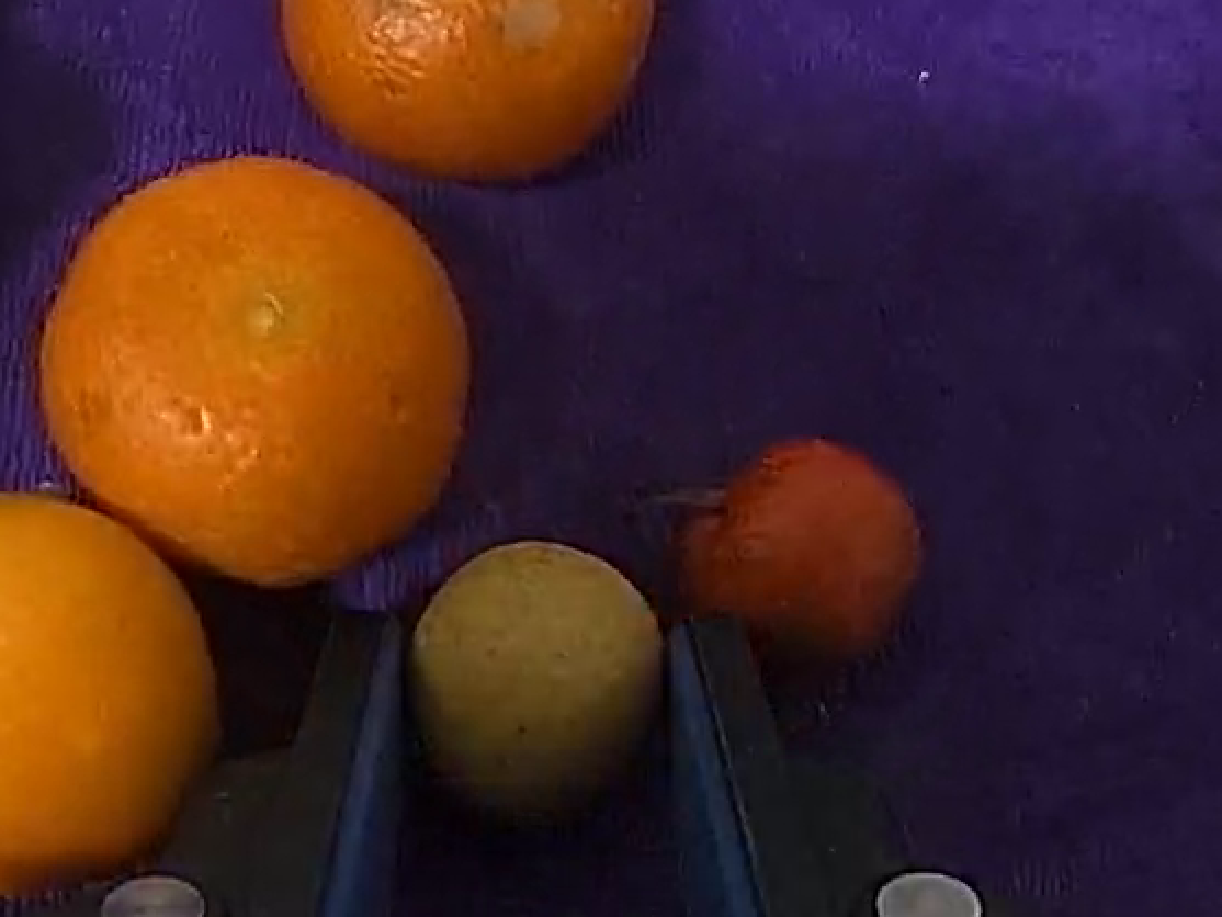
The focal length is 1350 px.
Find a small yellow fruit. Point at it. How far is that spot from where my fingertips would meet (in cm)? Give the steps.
Where the fingertips would meet: at (530, 664), depth ≈ 13.1 cm
Small yellow fruit: at (534, 665), depth ≈ 11.3 cm
Ahead = object depth − fingertip depth = 11.3 − 13.1 = -1.8 cm
Right of the fingertips ≈ 0.0 cm
Down from the fingertips ≈ -0.5 cm
Distance = √(ahead² + right² + down²) = √((-1.8)² + 0.0² + (-0.5)²) = 1.9 cm
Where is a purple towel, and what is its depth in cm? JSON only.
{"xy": [1106, 20], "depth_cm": 19.2}
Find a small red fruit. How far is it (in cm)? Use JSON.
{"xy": [801, 547], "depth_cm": 12.3}
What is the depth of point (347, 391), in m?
0.114
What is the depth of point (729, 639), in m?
0.113
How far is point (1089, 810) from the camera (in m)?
0.136
